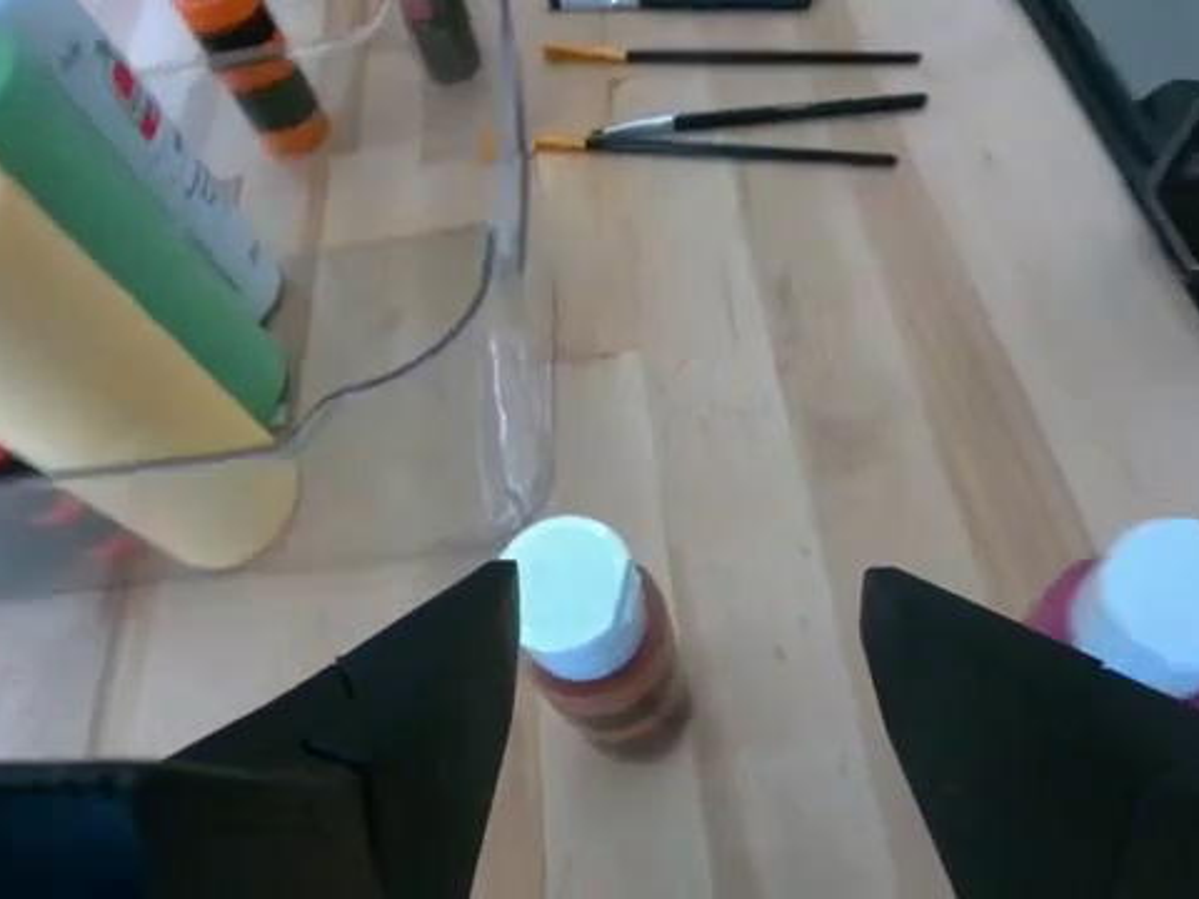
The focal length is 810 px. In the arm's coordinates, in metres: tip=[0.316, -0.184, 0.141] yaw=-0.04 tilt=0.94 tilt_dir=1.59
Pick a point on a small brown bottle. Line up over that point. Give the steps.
Small brown bottle: pixel (598, 625)
Spot straight below the gripper: (699, 797)
Error right in the image ≈ -0.016 m
Error up in the image ≈ 0.011 m
Image right, in the arm's axes = (cos(yaw), sin(yaw)) = (cos(-0.04), sin(-0.04)) = (0.999, -0.040)
Image up, in the arm's axes = (-sin(yaw), cos(yaw)) = (0.040, 0.999)
Move = error right × image right + error up × image up = -0.016 × (0.999, -0.040) + 0.011 × (0.040, 0.999) = (-0.016, 0.012) m
New position = tip + move = (0.316, -0.184) + (-0.016, 0.012) = (0.300, -0.172) m
Length of the move = √((-0.016)² + 0.012²) = 0.02000 m
Lined up before the move (within 0.02 m)? 0.02000 ≥ 0.02, so no
